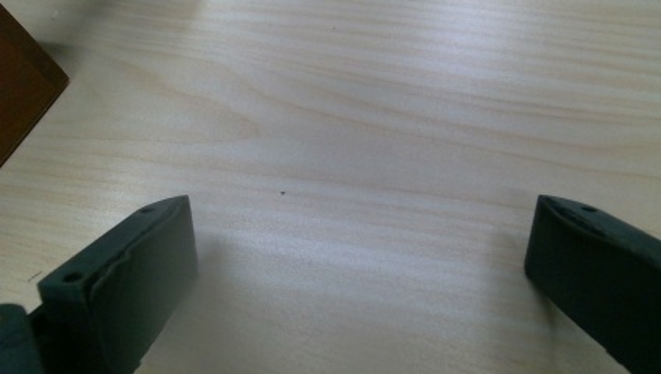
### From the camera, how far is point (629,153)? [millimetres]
114 mm

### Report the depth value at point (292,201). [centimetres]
10.6 cm

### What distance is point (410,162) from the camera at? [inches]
4.4 in

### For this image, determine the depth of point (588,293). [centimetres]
6.8 cm

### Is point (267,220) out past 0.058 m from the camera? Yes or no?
Yes

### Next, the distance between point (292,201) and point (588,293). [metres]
0.076 m

